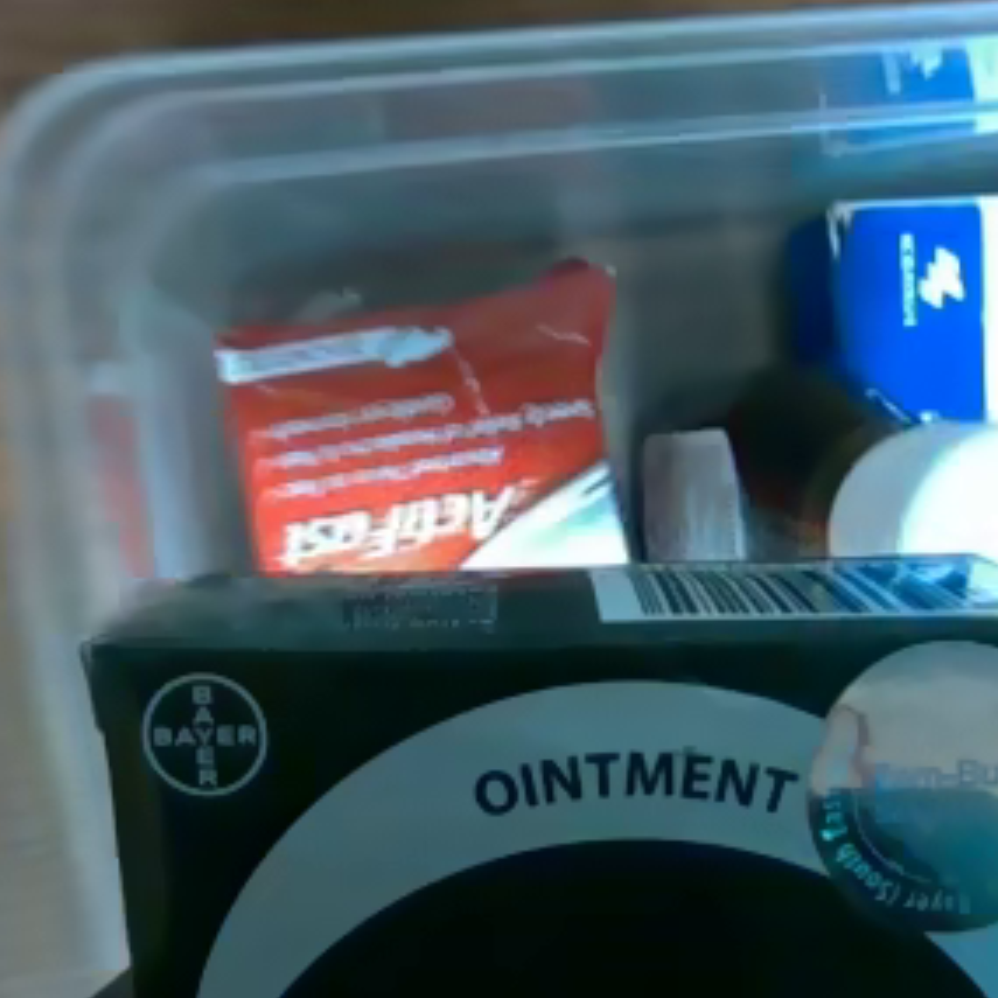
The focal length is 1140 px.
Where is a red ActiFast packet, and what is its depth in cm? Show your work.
Location: (414, 411)
Endpoints: (232, 432), (596, 412)
Span in pixels = sqrt((596 - 232)^2 + (432 - 412)^2) = 365 px
Real span: about 6.0 cm
Depth = focal length * real span / span in pixels = 1140 * 6.0 / 365 = 18.7 cm
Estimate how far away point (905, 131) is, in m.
0.204
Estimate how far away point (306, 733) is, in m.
0.064
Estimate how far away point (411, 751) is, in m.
0.065
